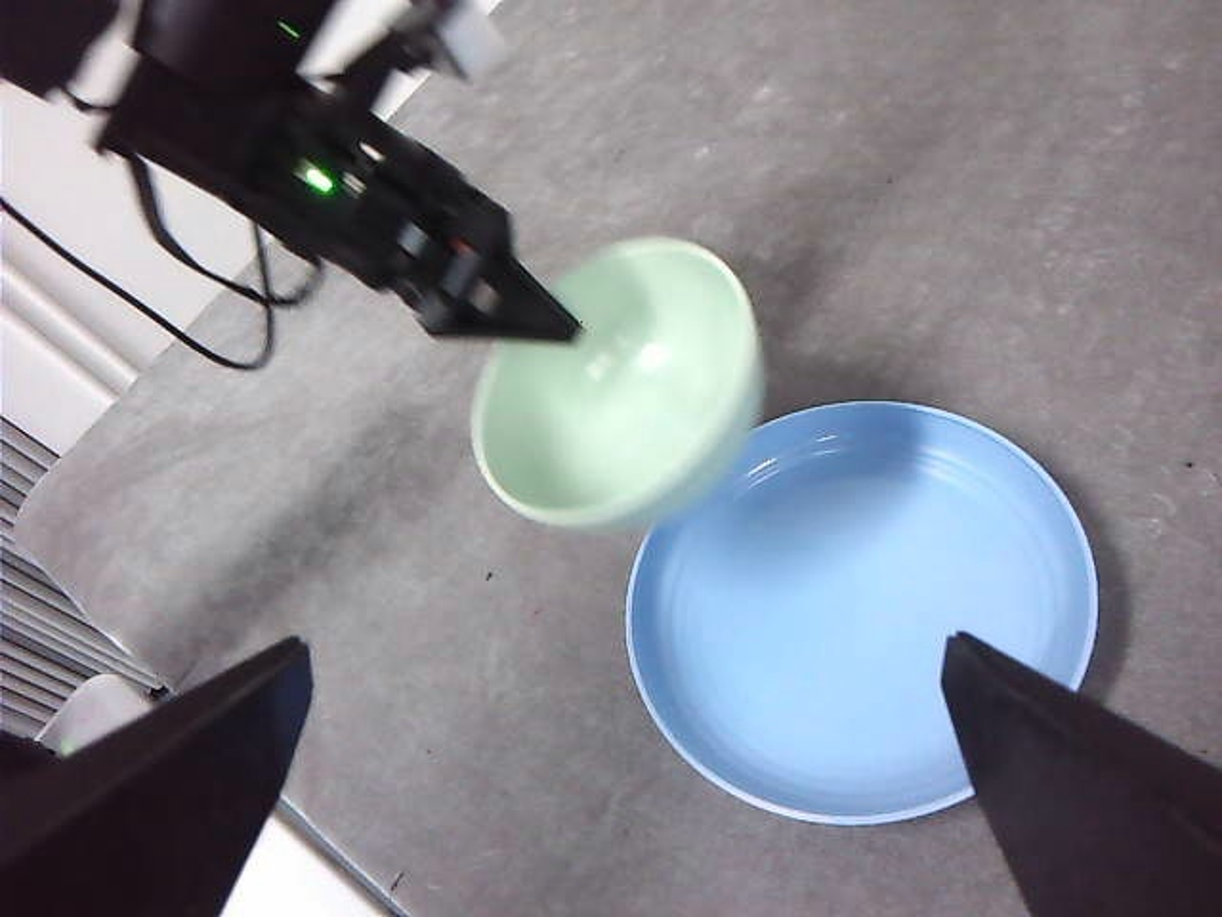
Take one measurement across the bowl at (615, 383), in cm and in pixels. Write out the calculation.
True span ≈ 14.3 cm
Opposite edges: (516, 508), (732, 271)
Span in the image = √((732 − 516)² + (508 − 271)²) = 321 px
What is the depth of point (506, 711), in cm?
43.0
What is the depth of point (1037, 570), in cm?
36.2
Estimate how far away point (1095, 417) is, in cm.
40.1
